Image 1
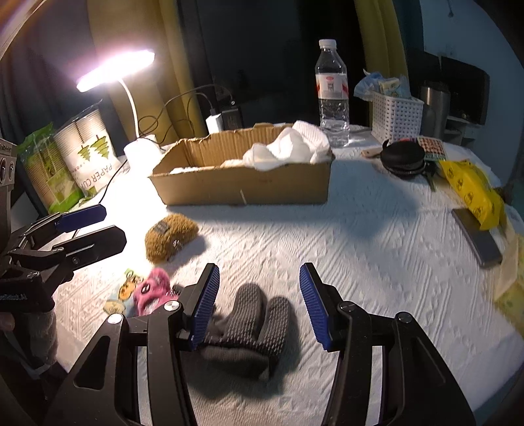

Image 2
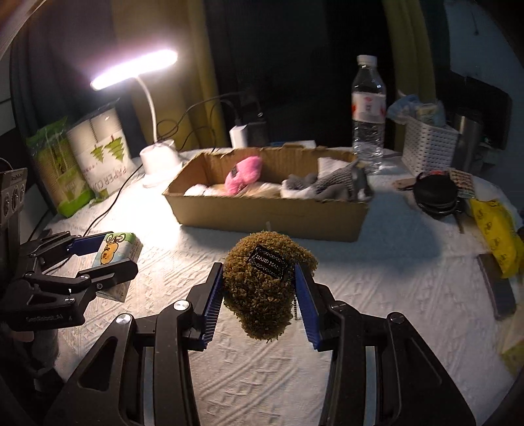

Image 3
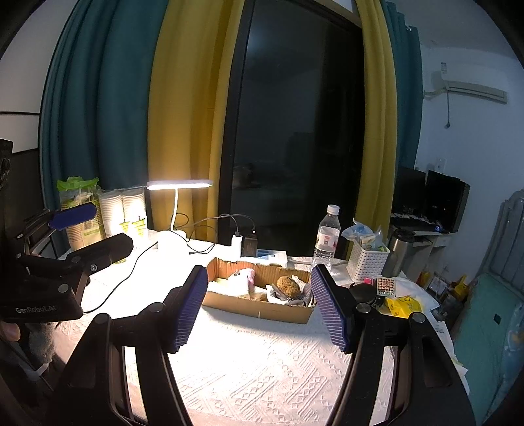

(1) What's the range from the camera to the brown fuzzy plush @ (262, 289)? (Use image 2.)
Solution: about 4.4 in
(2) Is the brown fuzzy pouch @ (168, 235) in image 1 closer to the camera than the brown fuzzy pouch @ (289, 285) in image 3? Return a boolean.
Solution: true
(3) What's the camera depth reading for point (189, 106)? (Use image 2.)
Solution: about 22.0 in
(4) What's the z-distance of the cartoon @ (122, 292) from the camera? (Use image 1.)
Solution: about 6.6 in
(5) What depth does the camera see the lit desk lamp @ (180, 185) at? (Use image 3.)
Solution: about 16.9 in
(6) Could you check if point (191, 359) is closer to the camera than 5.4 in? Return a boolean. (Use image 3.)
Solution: false
